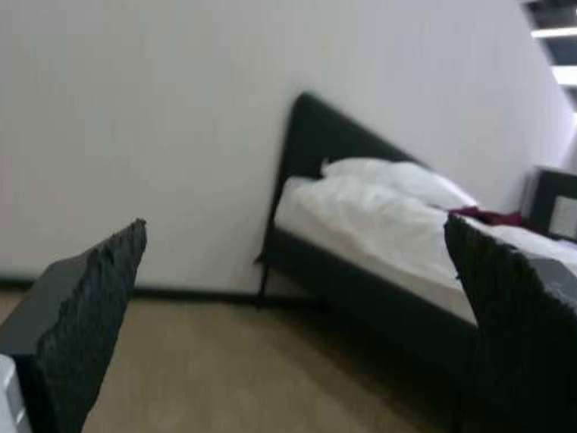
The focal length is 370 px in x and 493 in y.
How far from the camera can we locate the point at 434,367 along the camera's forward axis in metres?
1.168

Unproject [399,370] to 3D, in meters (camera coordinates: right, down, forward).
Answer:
(0.489, 0.509, 1.643)

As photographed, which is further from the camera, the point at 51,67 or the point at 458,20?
the point at 458,20

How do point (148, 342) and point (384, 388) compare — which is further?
point (384, 388)

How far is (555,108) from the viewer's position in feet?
13.280

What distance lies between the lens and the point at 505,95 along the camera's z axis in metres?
3.205

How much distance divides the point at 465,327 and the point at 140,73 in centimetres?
121.0

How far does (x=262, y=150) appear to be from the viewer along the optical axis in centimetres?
168.0

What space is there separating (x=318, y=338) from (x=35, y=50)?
4.423 feet

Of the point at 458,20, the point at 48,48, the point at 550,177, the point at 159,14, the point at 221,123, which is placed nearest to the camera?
the point at 48,48

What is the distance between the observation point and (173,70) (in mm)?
1348

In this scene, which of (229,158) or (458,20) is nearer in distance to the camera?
(229,158)

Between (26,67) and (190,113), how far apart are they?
538 millimetres

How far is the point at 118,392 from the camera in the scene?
34.31 inches

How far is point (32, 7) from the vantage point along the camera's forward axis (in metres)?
1.039

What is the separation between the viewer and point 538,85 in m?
3.631

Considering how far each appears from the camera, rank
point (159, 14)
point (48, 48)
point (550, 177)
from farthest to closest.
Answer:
point (550, 177)
point (159, 14)
point (48, 48)

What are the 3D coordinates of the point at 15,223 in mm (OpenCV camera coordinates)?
(-842, 15, 1092)

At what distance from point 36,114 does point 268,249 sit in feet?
3.357

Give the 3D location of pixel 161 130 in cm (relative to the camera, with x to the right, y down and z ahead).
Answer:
(-47.2, -24.1, 135.7)

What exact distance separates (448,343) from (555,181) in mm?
3294

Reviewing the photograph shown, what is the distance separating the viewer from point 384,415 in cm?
122.9

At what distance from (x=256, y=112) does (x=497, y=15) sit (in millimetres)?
2213
